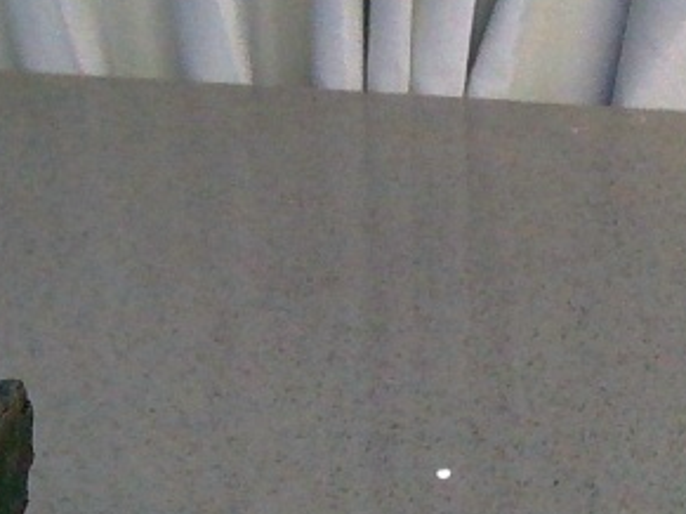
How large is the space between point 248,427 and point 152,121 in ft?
1.012

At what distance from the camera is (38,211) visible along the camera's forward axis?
0.563 meters

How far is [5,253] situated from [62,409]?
5.46 inches

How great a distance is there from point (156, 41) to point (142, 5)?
0.029m

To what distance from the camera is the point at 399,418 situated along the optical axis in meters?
0.416

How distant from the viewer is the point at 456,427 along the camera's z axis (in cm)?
41.1

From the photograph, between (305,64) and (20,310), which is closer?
(20,310)

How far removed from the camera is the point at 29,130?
2.138 ft

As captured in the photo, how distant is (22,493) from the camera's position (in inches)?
3.87

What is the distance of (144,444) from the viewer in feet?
1.341

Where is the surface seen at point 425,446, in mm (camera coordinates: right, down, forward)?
(35, 80, 403)

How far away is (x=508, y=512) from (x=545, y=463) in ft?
0.101

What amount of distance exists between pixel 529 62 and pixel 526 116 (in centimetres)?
3.8

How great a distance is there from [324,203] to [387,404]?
6.75 inches

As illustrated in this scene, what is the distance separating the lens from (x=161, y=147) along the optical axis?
62.6cm

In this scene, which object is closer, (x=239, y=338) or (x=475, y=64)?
(x=239, y=338)

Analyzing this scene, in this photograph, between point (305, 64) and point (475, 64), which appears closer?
point (475, 64)

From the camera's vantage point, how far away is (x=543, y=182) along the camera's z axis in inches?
22.50

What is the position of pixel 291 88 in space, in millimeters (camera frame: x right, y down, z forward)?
(-38, -125, 689)

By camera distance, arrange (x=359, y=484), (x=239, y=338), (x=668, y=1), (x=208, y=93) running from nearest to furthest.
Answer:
(x=359, y=484) < (x=239, y=338) < (x=668, y=1) < (x=208, y=93)

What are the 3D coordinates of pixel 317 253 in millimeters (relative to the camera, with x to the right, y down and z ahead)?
(-14, -2, 520)

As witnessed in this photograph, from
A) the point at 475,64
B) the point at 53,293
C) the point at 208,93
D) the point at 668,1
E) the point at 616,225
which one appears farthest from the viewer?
the point at 208,93

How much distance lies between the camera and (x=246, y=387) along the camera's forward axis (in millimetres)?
435
